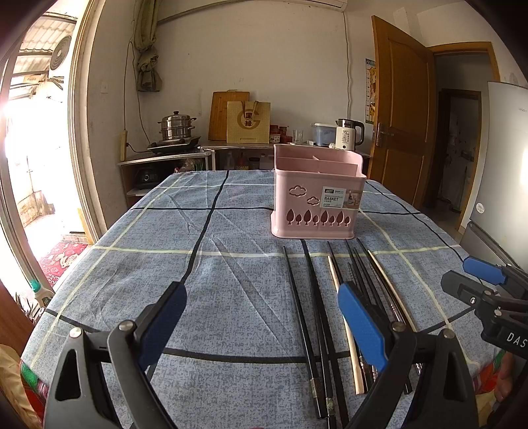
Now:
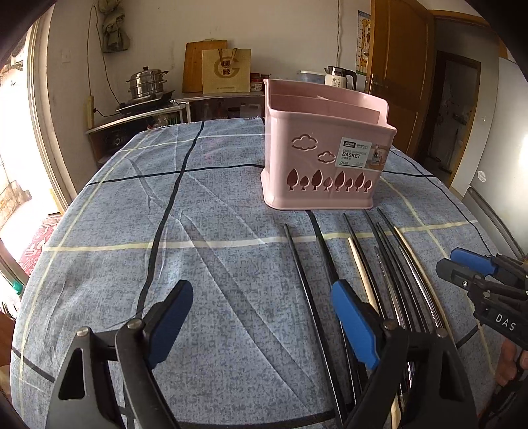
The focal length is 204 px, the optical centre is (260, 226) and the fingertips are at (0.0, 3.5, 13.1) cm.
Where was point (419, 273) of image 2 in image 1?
[384, 281]
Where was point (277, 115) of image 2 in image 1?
[279, 173]
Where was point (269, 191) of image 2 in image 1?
[275, 225]
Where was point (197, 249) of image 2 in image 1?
[223, 256]
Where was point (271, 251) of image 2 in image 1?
[272, 261]
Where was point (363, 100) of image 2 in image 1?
[346, 157]
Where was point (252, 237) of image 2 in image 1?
[261, 252]
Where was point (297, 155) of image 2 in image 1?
[293, 199]
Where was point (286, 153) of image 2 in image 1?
[285, 199]
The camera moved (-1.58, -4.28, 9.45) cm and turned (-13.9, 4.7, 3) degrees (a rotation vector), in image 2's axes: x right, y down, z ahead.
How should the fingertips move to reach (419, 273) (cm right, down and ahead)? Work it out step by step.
Same point in image 1: (384, 281)
Lens distortion: too large to triangulate
Depth ≈ 15.9 cm
Right of the camera ≈ 16.4 cm
Down from the camera ≈ 4.8 cm
From the fingertips = (right, down, depth) - fingertips = (16.4, 4.8, 15.9) - (0.0, 3.5, 13.1) = (16.4, 1.3, 2.8) cm
Would closing now pinch that exact spot? no
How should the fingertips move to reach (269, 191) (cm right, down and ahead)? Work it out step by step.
Same point in image 1: (275, 225)
Lens distortion: small
Corrected for the turn = (275, 225) rotated by (13.9, -4.7, -3) degrees = (257, 174)
Disparity in y = 174 - 191 = -17 px
Pixels from centre = 174 - 226 = -52 px
Depth = (focal length · move down - pixels from centre · move ahead) / disparity = (204 · (-4.28) - (-52) · 9.45) / (-17) = (-873.12 - (-491.4)) / (-17) = -381.72 / (-17) = 22.5 cm
Right of the camera = (x - centre x) · depth / focal length = (269 - 260) · 22.5 / 204 = 1.0 cm
Down from the camera = (y - centre y) · depth / focal length = (191 - 226) · 22.5 / 204 = -3.9 cm
From the fingertips = (right, down, depth) - fingertips = (1.0, -3.9, 22.5) - (0.0, 3.5, 13.1) = (1.0, -7.4, 9.4) cm
Would closing now pinch that exact spot? no
